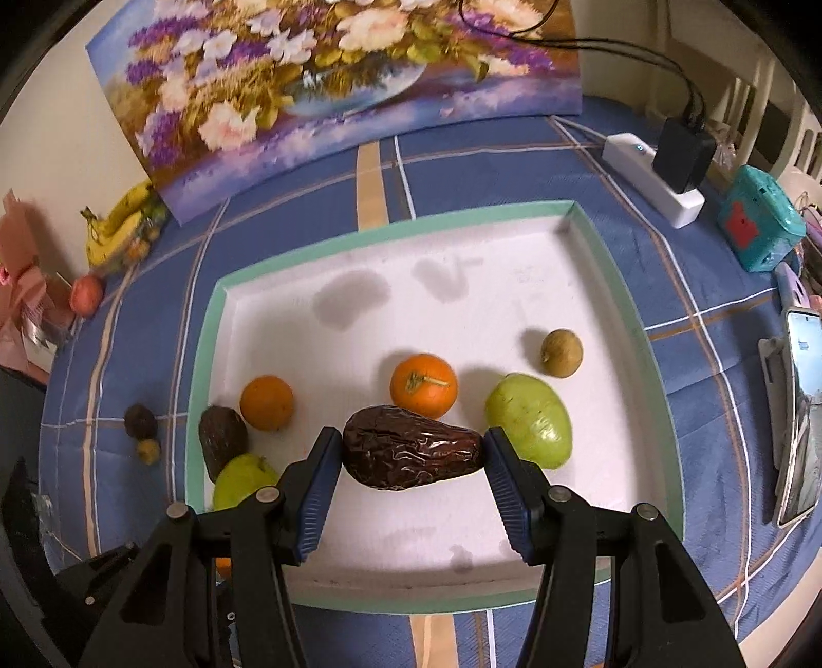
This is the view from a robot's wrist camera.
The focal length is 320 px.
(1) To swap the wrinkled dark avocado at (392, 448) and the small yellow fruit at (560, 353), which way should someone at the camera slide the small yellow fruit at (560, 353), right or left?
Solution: left
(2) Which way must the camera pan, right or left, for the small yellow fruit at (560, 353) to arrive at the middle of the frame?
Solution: right
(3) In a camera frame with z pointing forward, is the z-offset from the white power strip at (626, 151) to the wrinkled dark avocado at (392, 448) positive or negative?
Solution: negative
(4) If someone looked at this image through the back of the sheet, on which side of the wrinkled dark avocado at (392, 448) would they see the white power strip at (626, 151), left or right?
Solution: left
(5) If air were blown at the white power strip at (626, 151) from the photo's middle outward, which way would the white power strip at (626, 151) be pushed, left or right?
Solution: right
